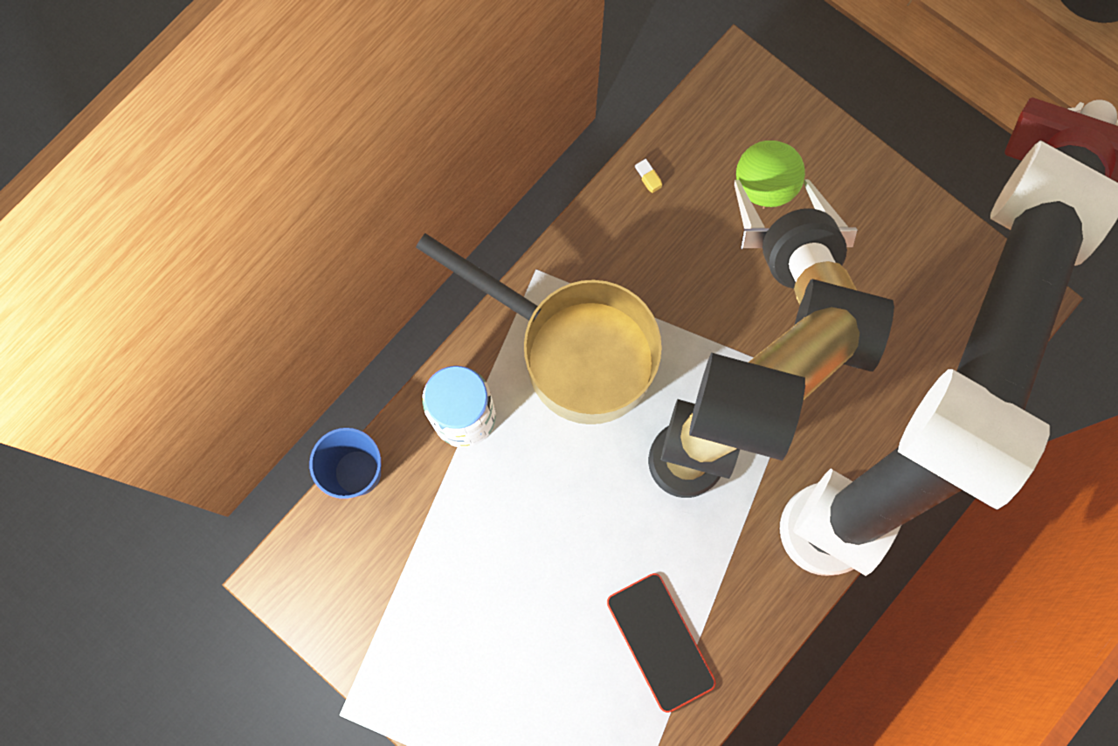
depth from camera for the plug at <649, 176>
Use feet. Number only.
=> 5.4
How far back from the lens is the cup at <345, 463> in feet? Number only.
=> 5.2
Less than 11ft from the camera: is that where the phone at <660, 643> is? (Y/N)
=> Y.
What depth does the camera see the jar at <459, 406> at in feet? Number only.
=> 4.8
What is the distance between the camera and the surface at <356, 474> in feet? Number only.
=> 5.2
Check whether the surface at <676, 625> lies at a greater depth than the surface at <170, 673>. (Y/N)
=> N.
